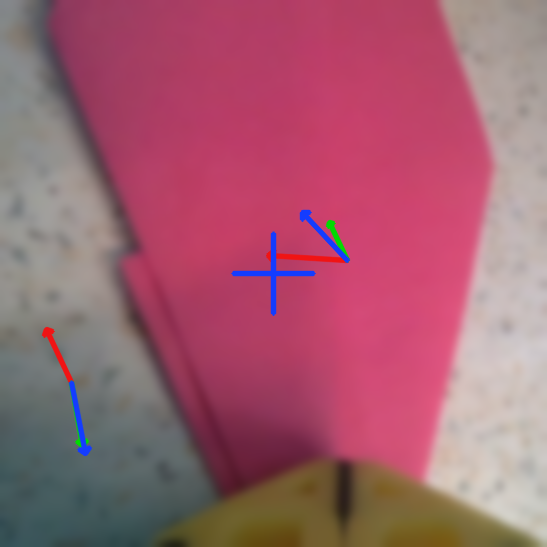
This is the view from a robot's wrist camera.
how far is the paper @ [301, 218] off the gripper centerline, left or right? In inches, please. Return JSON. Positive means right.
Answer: {"right_in": -0.3}
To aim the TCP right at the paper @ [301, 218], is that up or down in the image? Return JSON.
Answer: {"result": "up"}
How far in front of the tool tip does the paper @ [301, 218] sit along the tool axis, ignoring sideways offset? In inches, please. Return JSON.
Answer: {"result_in": 1.0}
